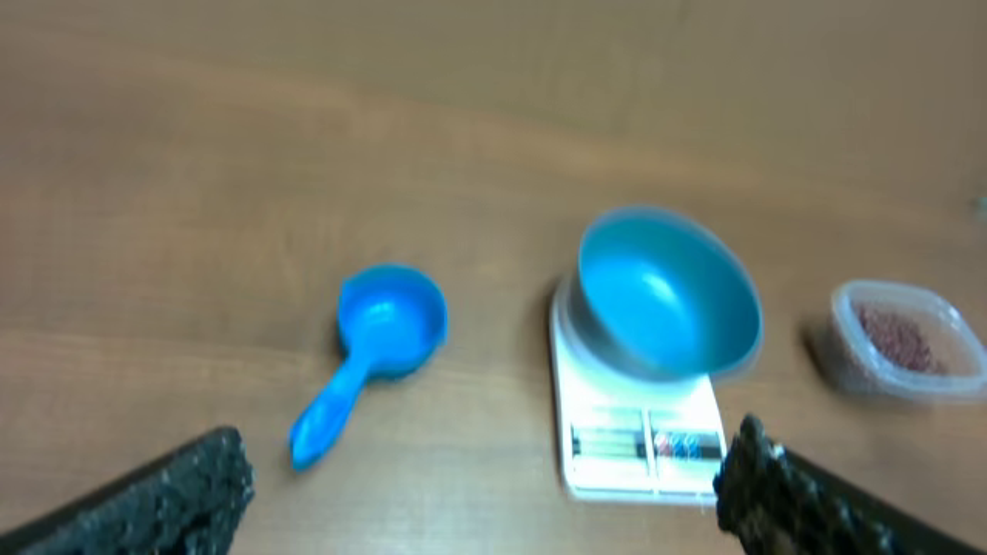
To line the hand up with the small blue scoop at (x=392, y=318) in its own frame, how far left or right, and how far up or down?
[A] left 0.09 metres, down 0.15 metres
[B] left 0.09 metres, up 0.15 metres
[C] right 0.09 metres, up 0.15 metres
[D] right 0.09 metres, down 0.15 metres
A
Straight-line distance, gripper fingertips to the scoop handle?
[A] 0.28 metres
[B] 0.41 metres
A
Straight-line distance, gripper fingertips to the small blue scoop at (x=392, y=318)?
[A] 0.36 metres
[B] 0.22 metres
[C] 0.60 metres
A
